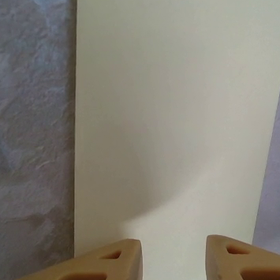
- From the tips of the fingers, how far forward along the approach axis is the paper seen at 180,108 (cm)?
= 2.8
